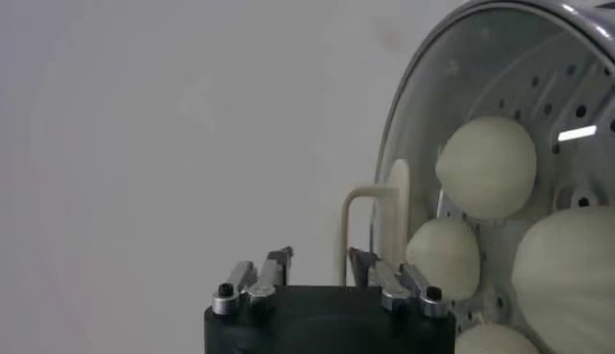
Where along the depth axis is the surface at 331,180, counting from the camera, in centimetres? Around 52.2 cm.
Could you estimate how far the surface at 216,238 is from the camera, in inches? I'd estimate 19.8 in.
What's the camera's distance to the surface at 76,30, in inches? The surface at 76,30 sits about 21.1 in away.
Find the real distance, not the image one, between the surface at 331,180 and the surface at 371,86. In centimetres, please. About 17.8 cm.
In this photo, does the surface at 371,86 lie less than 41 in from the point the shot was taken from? yep
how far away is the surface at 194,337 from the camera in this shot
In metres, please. About 0.484 m from the camera.
